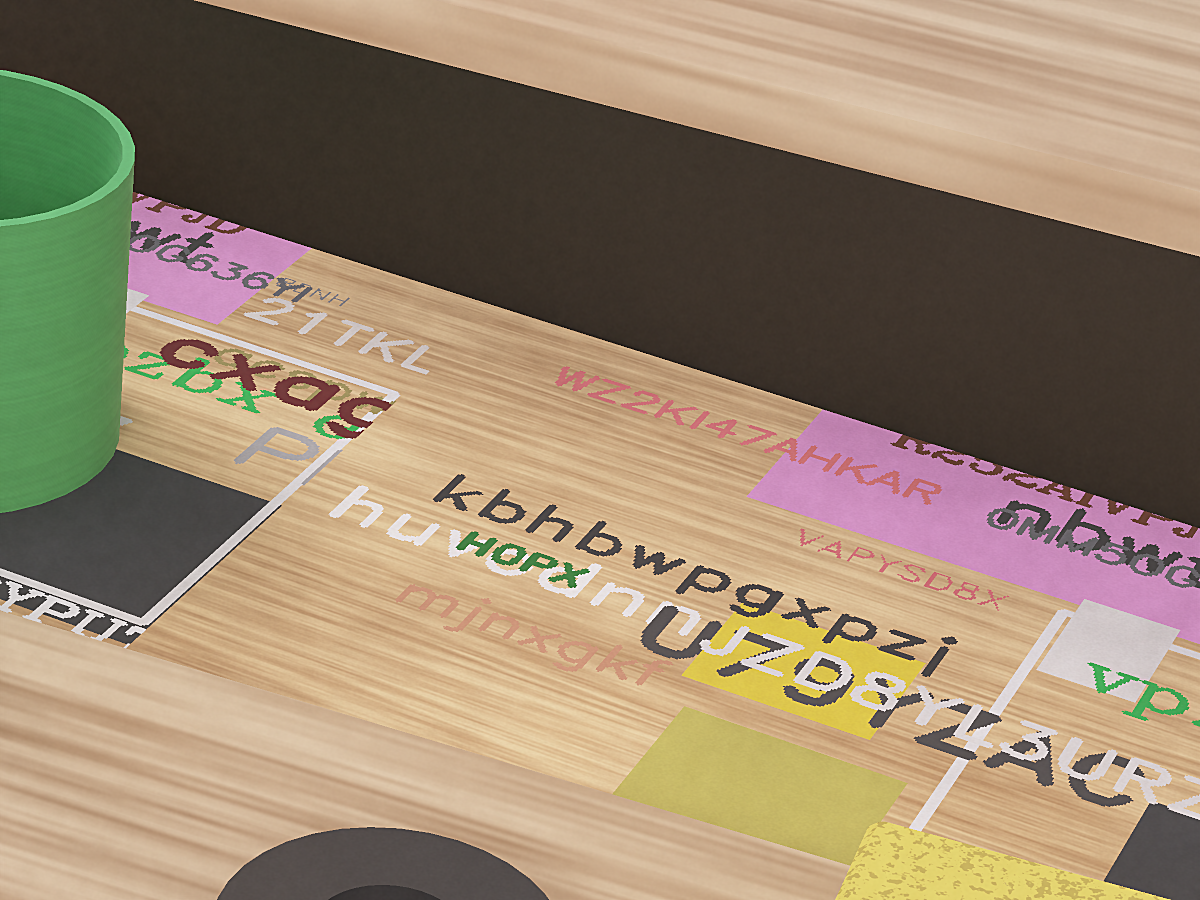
Estimate the camera's range to the spot at pixel (244,123).
=> approximately 107.6 centimetres
Can you estimate how far the spot at pixel (75,183) is from the spot at pixel (865,1)?
=> approximately 41.2 centimetres
what's the real distance the spot at pixel (21,267) to the spot at pixel (244,123)
=> approximately 17.4 centimetres
